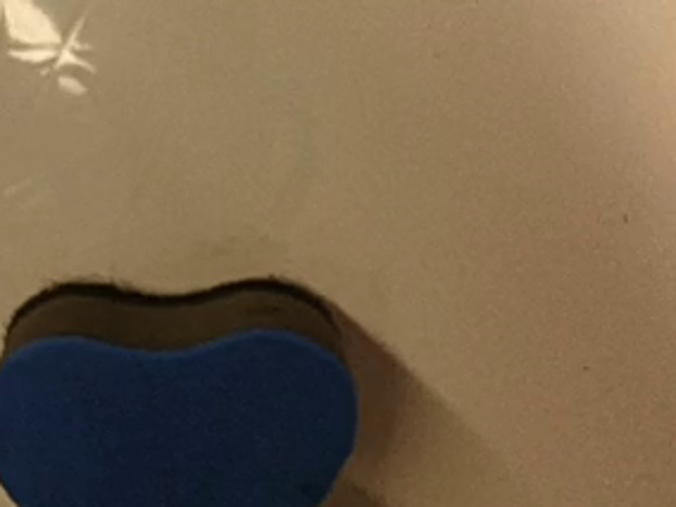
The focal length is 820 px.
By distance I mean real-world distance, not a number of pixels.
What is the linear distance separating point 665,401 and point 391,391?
4.4cm

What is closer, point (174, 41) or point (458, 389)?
point (174, 41)

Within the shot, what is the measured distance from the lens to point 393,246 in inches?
3.92

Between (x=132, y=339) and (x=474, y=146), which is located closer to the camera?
(x=132, y=339)

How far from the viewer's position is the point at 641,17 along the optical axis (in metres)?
0.10

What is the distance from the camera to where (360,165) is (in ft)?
0.31

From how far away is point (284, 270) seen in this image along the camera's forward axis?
0.317ft

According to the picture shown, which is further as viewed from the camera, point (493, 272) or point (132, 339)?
point (493, 272)

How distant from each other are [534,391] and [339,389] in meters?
0.04

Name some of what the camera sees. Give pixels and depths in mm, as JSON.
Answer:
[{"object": "blue heart-shaped eraser", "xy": [167, 451], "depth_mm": 76}]

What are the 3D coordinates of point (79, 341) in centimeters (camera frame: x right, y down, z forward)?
(-2.3, 0.8, 7.2)

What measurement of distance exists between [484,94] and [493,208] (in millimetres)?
14

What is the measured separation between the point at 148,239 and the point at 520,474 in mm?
62

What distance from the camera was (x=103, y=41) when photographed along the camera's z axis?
0.277 feet

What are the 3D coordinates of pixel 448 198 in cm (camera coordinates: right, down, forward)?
(1.4, -0.6, 10.0)

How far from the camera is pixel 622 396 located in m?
0.11

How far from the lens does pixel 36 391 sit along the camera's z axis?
0.07 metres

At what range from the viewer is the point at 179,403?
75mm
